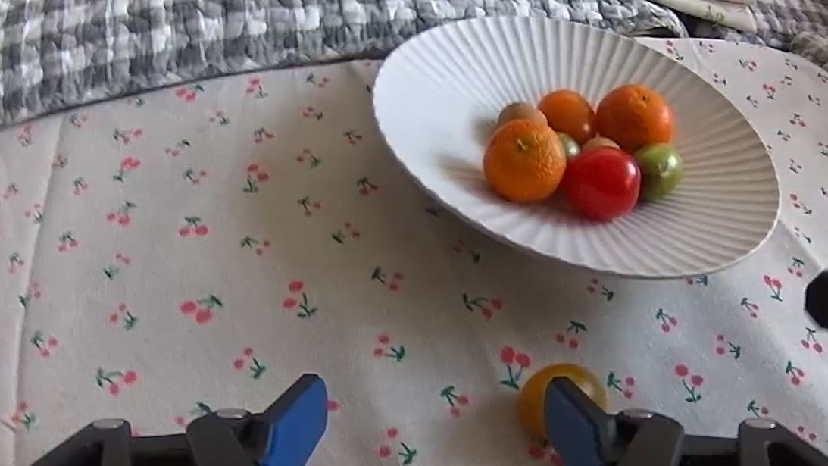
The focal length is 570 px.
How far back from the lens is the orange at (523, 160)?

About 235 mm

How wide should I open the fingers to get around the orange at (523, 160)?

About 35 mm

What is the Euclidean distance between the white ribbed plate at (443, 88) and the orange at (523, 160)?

About 85 mm

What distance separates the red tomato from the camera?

About 243 mm

